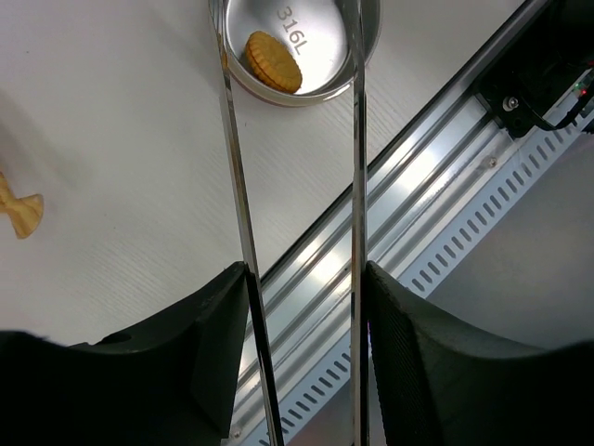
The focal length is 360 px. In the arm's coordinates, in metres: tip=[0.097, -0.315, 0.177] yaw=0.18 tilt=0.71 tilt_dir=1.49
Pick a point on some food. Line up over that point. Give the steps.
Food: at (273, 64)
Spot straight below the gripper: (265, 211)
Offset right in the image ≈ 0.003 m
Offset up in the image ≈ 0.107 m
Image right, in the arm's axes = (cos(yaw), sin(yaw)) = (cos(0.18), sin(0.18)) = (0.984, 0.179)
Image up, in the arm's axes = (-sin(yaw), cos(yaw)) = (-0.179, 0.984)
Move = offset right · image right + offset up · image up = 0.003 · (0.984, 0.179) + 0.107 · (-0.179, 0.984) = (-0.016, 0.106) m
Target = tip + move = (0.097, -0.315) + (-0.016, 0.106) = (0.081, -0.209) m
Distance to move = √((-0.016)² + 0.106²) = 0.107 m
Already lined up (within 0.02 m)? 0.107 ≥ 0.02, so no
